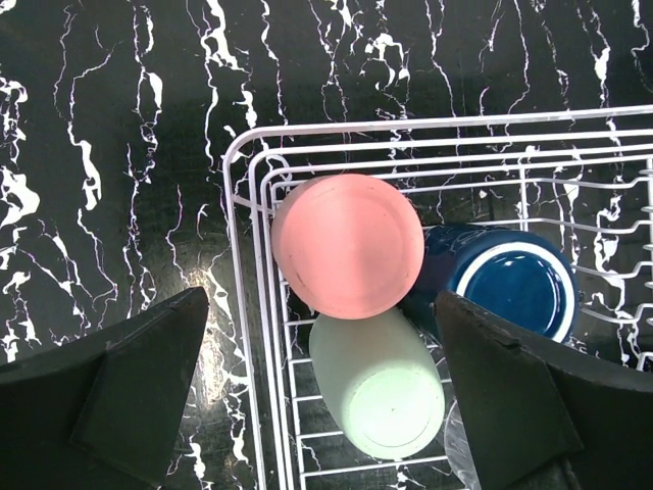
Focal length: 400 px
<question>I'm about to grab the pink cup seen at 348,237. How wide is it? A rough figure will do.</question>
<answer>For the pink cup seen at 348,237, the width is 6 cm.</answer>
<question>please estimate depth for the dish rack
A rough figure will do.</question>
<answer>The photo places the dish rack at a depth of 33 cm.</answer>
